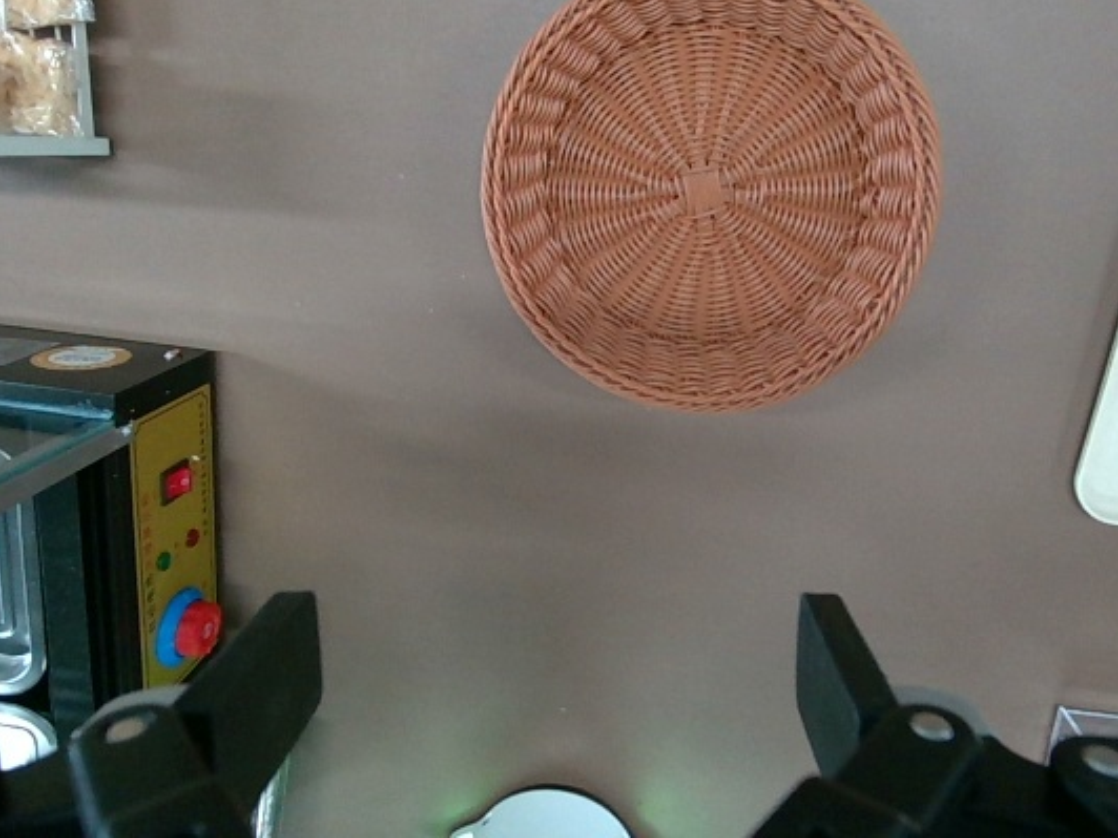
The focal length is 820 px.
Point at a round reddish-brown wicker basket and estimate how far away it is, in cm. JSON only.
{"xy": [715, 175], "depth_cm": 55.8}
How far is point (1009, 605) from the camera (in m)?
0.633
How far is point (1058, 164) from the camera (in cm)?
55.1
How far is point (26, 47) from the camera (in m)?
0.553
